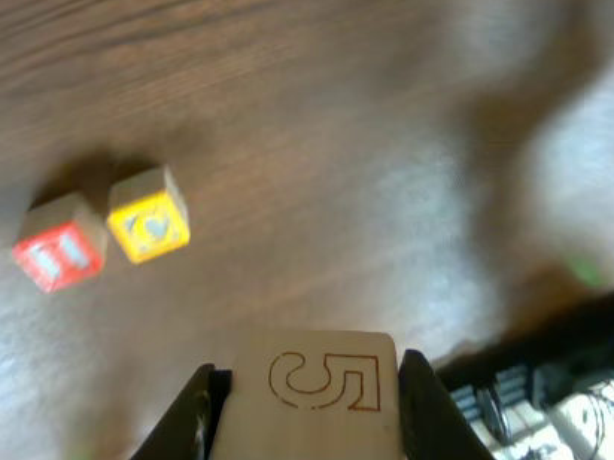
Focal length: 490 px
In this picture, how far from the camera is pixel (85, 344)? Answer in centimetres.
29.3cm
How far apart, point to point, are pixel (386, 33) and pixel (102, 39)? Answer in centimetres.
13.0cm
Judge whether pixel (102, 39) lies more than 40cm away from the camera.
No
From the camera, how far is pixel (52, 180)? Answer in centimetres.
23.0cm
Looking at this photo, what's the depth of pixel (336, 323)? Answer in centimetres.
34.0cm
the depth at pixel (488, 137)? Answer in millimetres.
284mm
